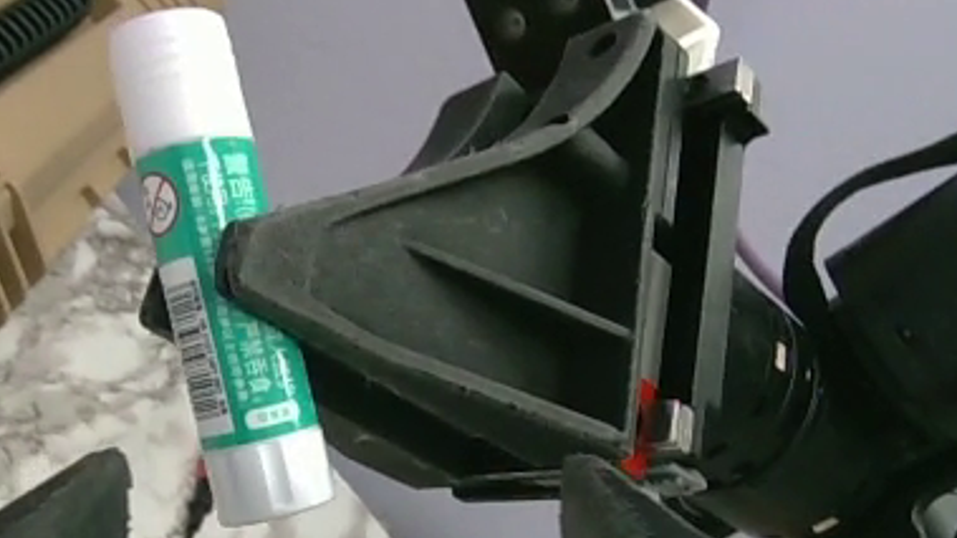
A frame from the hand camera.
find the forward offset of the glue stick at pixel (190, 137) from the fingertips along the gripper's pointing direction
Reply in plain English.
3.9 cm from the fingertips.
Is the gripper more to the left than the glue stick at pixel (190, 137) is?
no
